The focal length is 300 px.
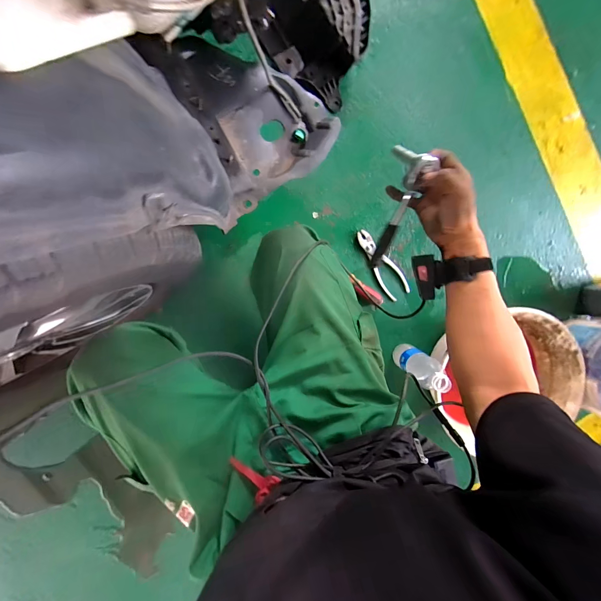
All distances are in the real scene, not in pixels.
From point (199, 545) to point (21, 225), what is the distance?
456 millimetres

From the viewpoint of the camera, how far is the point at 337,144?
0.706 meters

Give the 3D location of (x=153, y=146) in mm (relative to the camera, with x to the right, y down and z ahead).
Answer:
(-122, -128, 246)

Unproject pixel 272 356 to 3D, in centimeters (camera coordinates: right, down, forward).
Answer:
(-4.5, 9.0, 47.3)

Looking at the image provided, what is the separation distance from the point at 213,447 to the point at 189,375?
11.5cm

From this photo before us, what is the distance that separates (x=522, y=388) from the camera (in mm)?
347

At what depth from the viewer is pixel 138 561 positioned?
0.776 meters

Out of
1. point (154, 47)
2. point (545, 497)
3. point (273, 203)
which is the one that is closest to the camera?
point (545, 497)

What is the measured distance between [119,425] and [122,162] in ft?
1.155

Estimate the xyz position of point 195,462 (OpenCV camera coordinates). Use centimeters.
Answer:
(-14.8, 22.8, 41.7)

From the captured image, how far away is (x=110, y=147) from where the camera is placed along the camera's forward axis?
0.668ft

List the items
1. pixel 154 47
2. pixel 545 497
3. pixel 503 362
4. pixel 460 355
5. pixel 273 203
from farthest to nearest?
pixel 273 203
pixel 154 47
pixel 460 355
pixel 503 362
pixel 545 497

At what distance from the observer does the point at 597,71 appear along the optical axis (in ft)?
2.677

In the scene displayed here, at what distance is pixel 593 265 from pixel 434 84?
737mm

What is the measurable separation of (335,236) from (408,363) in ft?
1.128

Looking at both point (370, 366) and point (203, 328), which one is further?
point (203, 328)

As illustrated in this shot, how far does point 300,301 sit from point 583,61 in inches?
44.27

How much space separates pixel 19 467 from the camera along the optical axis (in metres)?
0.718

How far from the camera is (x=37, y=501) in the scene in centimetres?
73.7

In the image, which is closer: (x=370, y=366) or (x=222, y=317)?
(x=370, y=366)

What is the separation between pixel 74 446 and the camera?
28.80 inches

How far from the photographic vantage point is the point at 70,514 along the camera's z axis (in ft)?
2.449

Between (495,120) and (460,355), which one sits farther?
(495,120)
